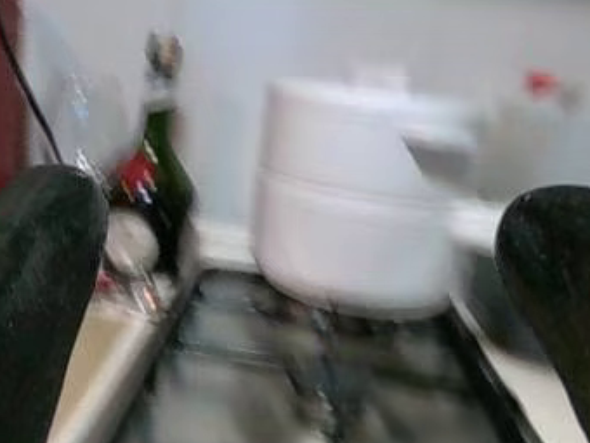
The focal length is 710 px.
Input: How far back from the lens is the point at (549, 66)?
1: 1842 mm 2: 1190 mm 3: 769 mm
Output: 3
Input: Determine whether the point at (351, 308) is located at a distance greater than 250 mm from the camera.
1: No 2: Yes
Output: 2
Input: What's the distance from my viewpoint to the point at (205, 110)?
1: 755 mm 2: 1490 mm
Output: 1
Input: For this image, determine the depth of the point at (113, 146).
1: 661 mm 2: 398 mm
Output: 1
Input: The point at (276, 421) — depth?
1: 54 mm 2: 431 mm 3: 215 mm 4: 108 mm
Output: 2
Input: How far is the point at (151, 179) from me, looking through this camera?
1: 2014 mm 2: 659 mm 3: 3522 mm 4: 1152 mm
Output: 2
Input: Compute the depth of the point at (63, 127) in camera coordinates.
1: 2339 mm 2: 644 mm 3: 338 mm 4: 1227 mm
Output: 2
